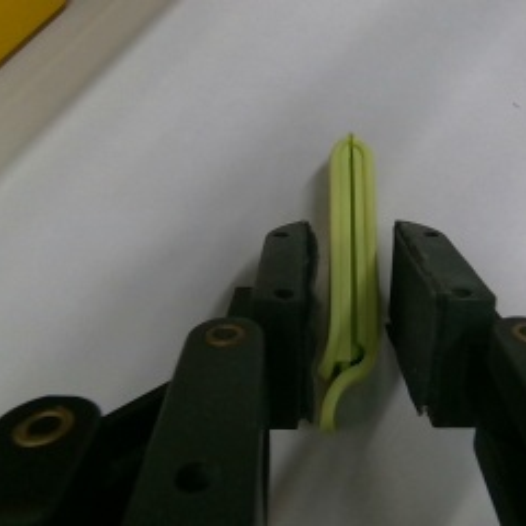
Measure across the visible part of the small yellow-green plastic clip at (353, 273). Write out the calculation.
Actual size ≈ 5.4 cm
Edge pixels: (348, 387), (359, 140)
Size in the image = √((359 − 348)² + (387 − 140)²) = 247 px
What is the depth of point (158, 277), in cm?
11.7
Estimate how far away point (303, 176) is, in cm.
12.5
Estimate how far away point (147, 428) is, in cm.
6.6
